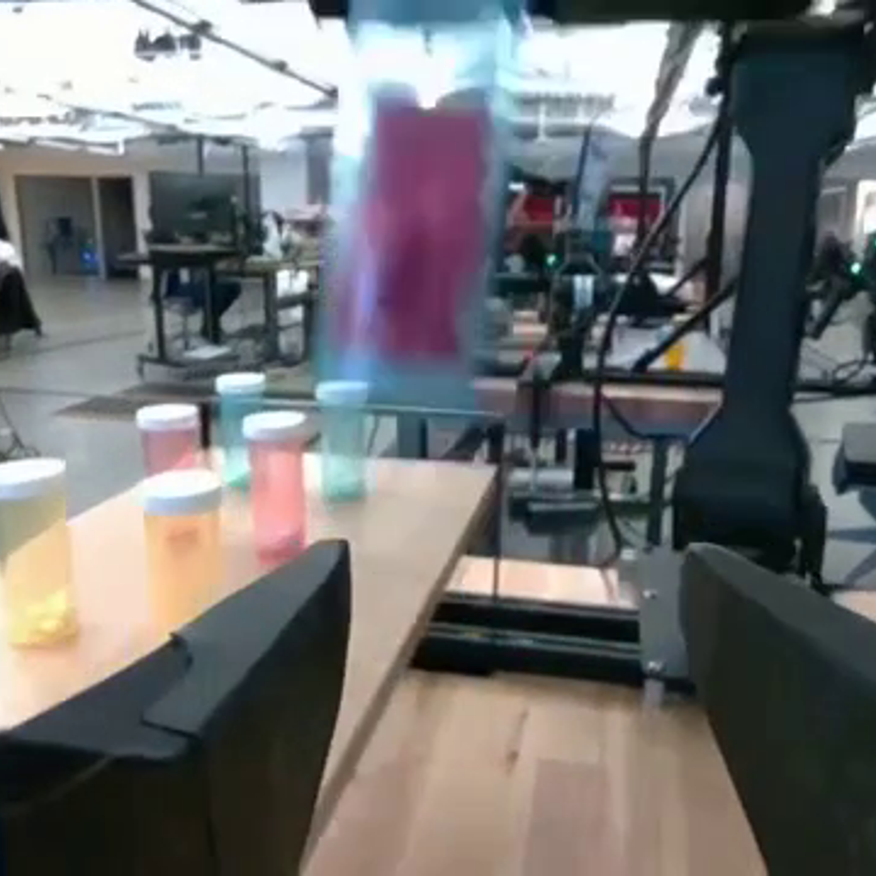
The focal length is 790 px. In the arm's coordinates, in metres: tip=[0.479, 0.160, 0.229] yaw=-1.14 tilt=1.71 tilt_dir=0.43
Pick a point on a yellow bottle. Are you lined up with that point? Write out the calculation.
Yellow bottle: pixel (32, 553)
Spot straight below the gripper: below the picture
Error right in the picture ≈ -0.156 m
Error up in the picture ≈ 0.150 m
Picture right, in the arm's axes = (cos(yaw), sin(yaw)) = (cos(-1.14), sin(-1.14)) = (0.418, -0.909)
Picture up, in the arm's axes = (-sin(yaw), cos(yaw)) = (0.909, 0.418)
Move = error right * picture right + error up * picture up = -0.156 * (0.418, -0.909) + 0.150 * (0.909, 0.418) = (0.071, 0.205) m
New position = tip + move = (0.479, 0.160) + (0.071, 0.205) = (0.550, 0.365) m
Distance to move = sqrt(0.071^2 + 0.205^2) = 0.217 m
Lined up (within 0.02 m)? 0.217 >= 0.02, so no
